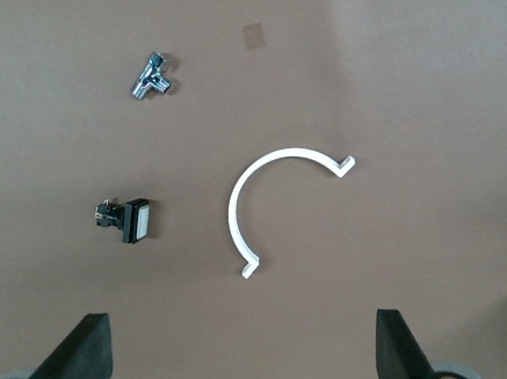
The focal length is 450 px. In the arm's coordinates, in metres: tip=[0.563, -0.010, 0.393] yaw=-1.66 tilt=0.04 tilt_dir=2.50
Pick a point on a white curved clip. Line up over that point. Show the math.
White curved clip: at (341, 168)
Where the gripper would land: (273, 161)
Error right in the image ≈ 0.083 m
Error up in the image ≈ -0.008 m
Image right, in the arm's axes = (cos(yaw), sin(yaw)) = (cos(-1.66), sin(-1.66)) = (-0.089, -0.996)
Image up, in the arm's axes = (-sin(yaw), cos(yaw)) = (0.996, -0.089)
Move = error right * image right + error up * image up = 0.083 * (-0.089, -0.996) + (-0.008) * (0.996, -0.089) = (-0.015, -0.082) m
Goal = tip + move = (0.563, -0.010) + (-0.015, -0.082) = (0.548, -0.092) m
Distance to move = sqrt((-0.015)^2 + (-0.082)^2) = 0.083 m
Lined up already (within 0.02 m)? 0.083 >= 0.02, so no
